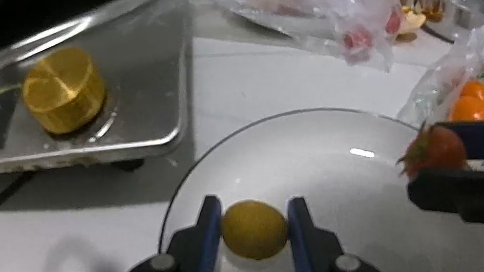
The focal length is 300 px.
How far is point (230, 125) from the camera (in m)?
0.229
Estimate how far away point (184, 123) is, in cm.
13.3
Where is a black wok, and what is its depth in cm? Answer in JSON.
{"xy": [24, 11], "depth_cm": 19.3}
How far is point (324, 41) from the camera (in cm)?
31.9
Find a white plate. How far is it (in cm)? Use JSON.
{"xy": [390, 252], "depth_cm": 13.7}
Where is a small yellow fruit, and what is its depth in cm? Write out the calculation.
Location: (254, 229)
Endpoints: (254, 199), (254, 260)
Apparent size = 260 - 199 = 61 px
Physical size ≈ 2.3 cm
Distance = focal length × physical size / apparent size = 300 × 2.3 / 61 = 11.3 cm
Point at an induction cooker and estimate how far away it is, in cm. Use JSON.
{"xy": [58, 110], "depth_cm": 10.7}
